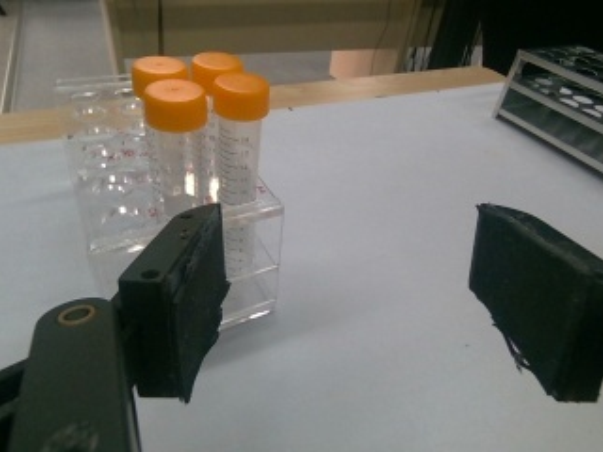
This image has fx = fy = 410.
Suppose the image is cut in two down the middle and only the left piece is saved. Is the orange-capped tube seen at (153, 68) in the saved piece?
Yes.
Which vertical edge of the picture, right or left, is furthest from the orange-capped tube?
Right.
